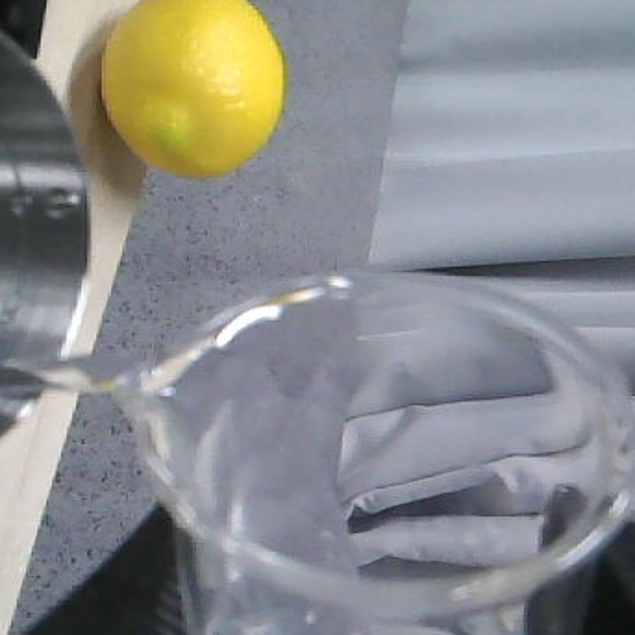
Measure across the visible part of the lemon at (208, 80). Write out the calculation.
Physical size ≈ 6.4 cm
Opposite edges: (102, 80), (284, 80)
Size in the image = 284 − 102 = 182 px
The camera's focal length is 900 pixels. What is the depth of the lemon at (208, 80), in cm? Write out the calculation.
Depth = focal length × physical size ÷ size in the image = 900 × 6.4 ÷ 182 = 31.6 cm
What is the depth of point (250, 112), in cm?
32.3
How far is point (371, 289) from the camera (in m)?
0.104
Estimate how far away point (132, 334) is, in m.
0.395
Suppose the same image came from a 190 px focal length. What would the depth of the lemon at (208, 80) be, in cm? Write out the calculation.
Depth = focal length × physical size ÷ size in the image = 190 × 6.4 ÷ 182 = 6.7 cm
